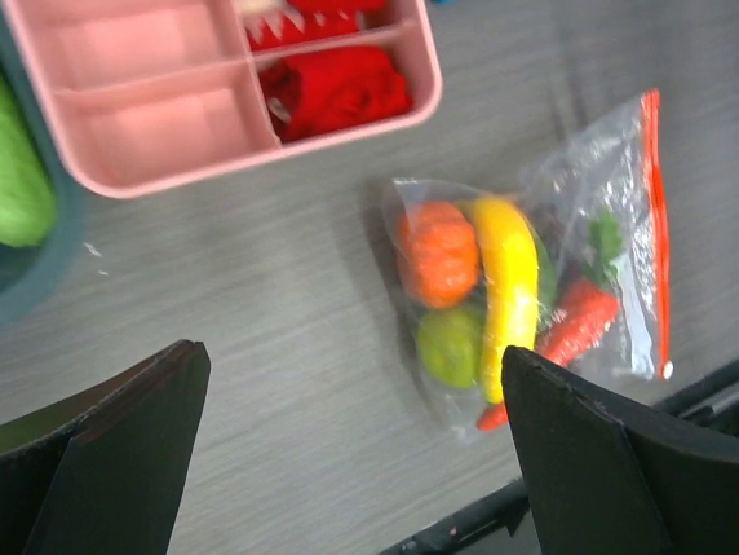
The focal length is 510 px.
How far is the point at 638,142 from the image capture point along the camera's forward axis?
41.0cm

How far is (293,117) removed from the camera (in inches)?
12.99

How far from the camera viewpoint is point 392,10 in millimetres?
347

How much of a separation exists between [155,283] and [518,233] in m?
0.26

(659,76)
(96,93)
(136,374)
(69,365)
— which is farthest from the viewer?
(659,76)

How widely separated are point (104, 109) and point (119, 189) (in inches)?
3.26

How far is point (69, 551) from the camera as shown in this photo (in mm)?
76

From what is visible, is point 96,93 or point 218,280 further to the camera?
point 218,280

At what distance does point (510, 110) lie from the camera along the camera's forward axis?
454 mm

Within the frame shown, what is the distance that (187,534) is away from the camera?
0.40m

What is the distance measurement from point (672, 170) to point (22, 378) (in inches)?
24.02

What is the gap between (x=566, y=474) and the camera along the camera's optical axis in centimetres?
10.1

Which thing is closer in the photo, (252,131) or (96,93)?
(96,93)

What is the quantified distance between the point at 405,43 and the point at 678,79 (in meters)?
0.34

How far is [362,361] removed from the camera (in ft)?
1.41

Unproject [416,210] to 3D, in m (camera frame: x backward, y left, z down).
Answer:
(-0.372, -0.034, -0.049)

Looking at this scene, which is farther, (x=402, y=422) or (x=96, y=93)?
(x=402, y=422)

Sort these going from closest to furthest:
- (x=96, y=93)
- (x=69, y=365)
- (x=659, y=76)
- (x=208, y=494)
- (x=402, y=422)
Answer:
(x=96, y=93) → (x=69, y=365) → (x=208, y=494) → (x=402, y=422) → (x=659, y=76)

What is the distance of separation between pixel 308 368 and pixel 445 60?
11.07 inches

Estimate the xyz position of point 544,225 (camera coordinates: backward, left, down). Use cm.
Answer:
(-40.3, -13.9, -4.1)

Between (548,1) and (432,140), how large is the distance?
17.1cm

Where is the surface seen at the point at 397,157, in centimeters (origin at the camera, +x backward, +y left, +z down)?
(-42.3, -2.3, -9.9)

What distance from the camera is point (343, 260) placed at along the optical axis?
41.6 cm
